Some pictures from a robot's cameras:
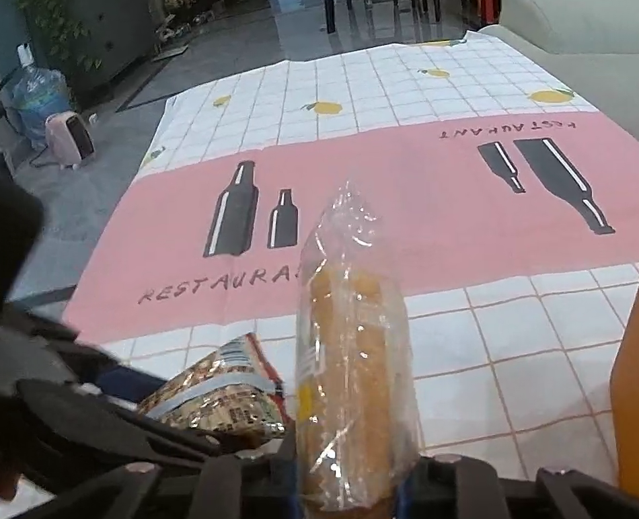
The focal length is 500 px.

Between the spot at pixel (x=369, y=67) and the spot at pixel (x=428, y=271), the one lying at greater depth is the spot at pixel (x=369, y=67).
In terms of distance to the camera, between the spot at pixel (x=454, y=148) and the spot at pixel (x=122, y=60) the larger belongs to the spot at pixel (x=122, y=60).
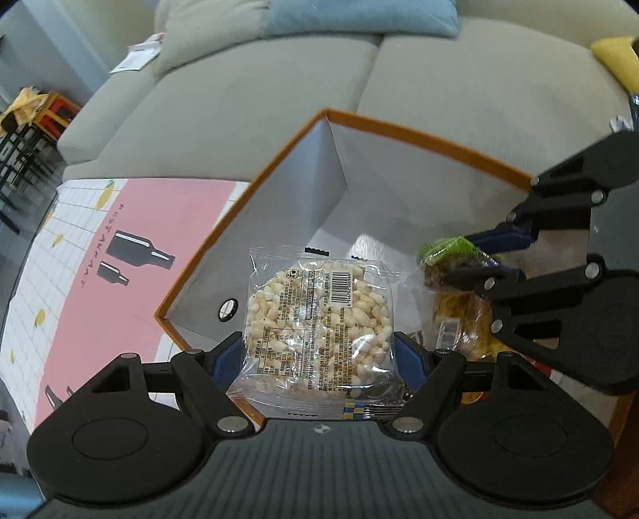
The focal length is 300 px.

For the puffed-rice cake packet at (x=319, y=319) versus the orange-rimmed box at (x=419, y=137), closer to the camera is the puffed-rice cake packet.
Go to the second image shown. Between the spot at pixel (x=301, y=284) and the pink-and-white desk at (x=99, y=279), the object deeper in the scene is the pink-and-white desk at (x=99, y=279).
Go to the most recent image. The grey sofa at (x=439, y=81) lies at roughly 353mm from the camera.
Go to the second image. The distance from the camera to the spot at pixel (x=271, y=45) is 524mm.
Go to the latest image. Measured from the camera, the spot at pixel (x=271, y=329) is 128mm away.
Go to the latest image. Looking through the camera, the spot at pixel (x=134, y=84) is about 685mm away.
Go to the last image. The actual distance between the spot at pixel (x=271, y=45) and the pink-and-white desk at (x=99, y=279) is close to 586mm.
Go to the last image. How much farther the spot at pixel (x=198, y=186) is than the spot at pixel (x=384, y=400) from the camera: 269mm.
